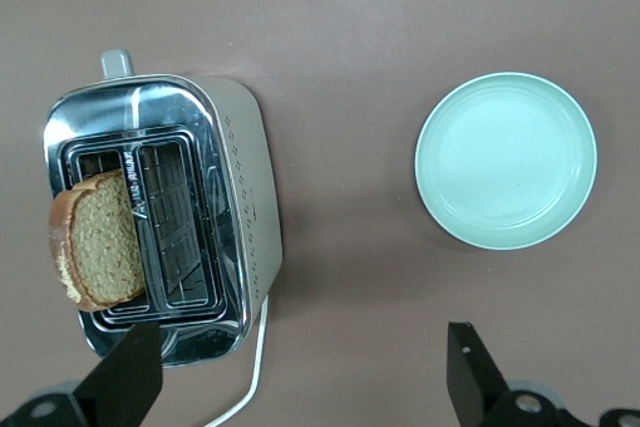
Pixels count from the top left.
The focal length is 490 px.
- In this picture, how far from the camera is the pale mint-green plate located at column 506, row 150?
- about 552mm
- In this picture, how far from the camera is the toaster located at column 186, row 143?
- about 391mm
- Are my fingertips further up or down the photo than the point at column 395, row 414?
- up
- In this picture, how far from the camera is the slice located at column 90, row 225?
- about 378mm
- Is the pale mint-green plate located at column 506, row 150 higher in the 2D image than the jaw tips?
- yes
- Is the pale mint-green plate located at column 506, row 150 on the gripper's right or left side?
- right
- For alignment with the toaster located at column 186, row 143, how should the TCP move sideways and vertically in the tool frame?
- 111mm to the left, 46mm up
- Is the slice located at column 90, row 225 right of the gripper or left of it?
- left
